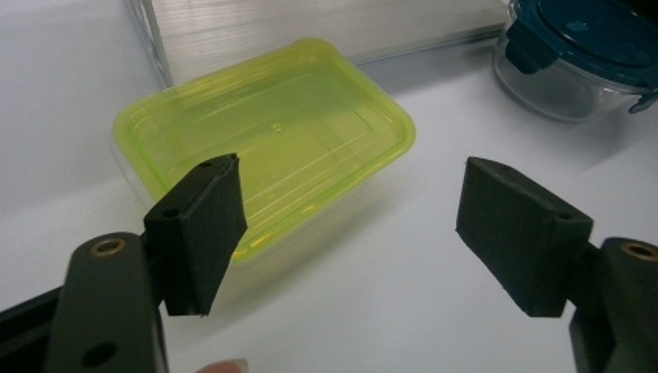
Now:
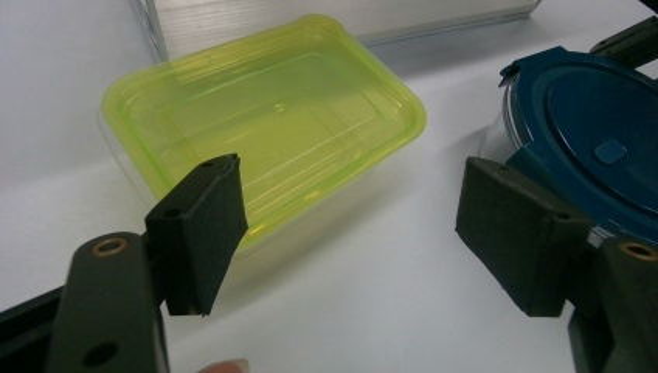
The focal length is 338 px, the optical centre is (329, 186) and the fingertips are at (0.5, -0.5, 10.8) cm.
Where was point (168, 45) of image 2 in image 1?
[172, 70]
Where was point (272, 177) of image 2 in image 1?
[272, 192]
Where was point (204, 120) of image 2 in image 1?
[207, 140]
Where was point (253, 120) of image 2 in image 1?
[253, 139]
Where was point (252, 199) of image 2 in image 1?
[253, 213]
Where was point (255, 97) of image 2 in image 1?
[254, 117]
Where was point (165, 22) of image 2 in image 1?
[169, 48]
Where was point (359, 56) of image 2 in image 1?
[350, 75]
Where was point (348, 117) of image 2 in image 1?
[343, 133]
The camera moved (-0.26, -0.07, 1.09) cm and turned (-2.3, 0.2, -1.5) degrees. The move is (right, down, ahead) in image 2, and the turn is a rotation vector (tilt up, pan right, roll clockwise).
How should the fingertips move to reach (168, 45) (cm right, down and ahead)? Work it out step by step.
In image 1: (172, 70)
Lens distortion: small
Without the rotation = (172, 70) rotated by (2.3, -0.2, 1.5) degrees = (172, 50)
Disparity in y = 50 - 45 = 5 px, too small to triangulate
Depth ≈ 23.4 cm
Right of the camera = (x - centre x) * depth / focal length = (168 - 329) * 23.4 / 338 = -11.1 cm
Down from the camera = (y - centre y) * depth / focal length = (45 - 186) * 23.4 / 338 = -9.8 cm
From the fingertips = (right, down, depth) - fingertips = (-11.1, -9.8, 23.4) - (0.5, -0.5, 10.8) = (-11.6, -9.3, 12.6) cm
Between the fingers? no
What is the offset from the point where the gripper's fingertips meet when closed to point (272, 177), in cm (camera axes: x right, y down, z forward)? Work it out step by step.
In image 1: (272, 192)
Lens distortion: small
Without the rotation = (272, 192) rotated by (2.3, -0.2, 1.5) degrees = (271, 177)
Disparity in x = 271 - 272 = -1 px, too small to triangulate
Depth ≈ 16.0 cm
Right of the camera = (x - centre x) * depth / focal length = (272 - 329) * 16.0 / 338 = -2.7 cm
Down from the camera = (y - centre y) * depth / focal length = (177 - 186) * 16.0 / 338 = -0.4 cm
From the fingertips = (right, down, depth) - fingertips = (-2.7, -0.4, 16.0) - (0.5, -0.5, 10.8) = (-3.2, 0.1, 5.2) cm
Between the fingers? no
